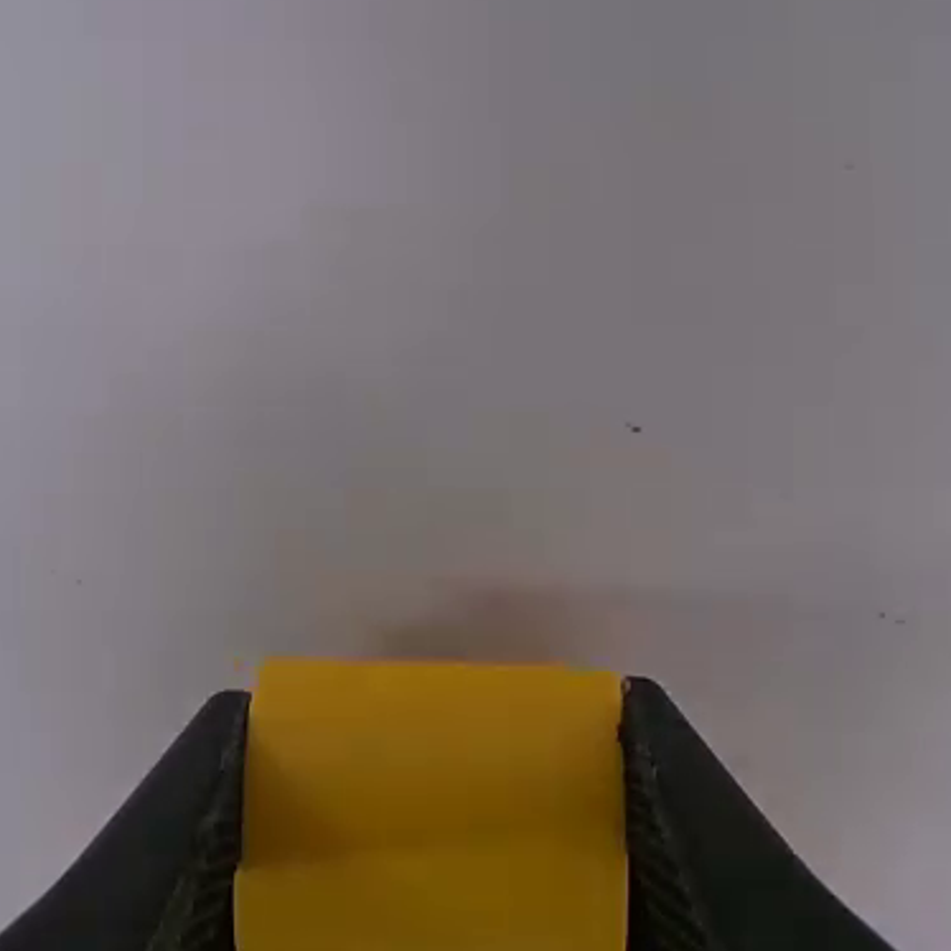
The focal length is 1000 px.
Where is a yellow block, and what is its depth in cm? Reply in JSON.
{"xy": [436, 804], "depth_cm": 8.2}
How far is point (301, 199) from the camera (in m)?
0.091
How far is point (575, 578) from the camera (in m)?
0.101
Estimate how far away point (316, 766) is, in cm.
8.3
